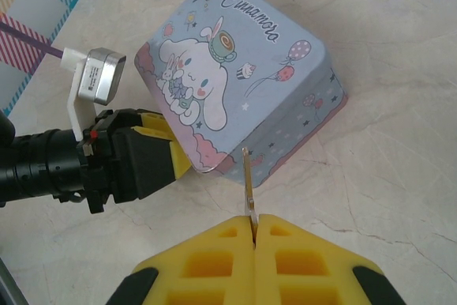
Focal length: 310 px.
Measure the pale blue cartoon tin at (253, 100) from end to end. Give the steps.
Actual size ~ 17.3 cm
Endpoints: (170, 17), (299, 146)
Apparent size = sqrt((299 - 170)**2 + (146 - 17)**2) = 182 px
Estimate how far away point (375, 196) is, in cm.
23.0
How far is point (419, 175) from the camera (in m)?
0.221
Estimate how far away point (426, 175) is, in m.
0.219
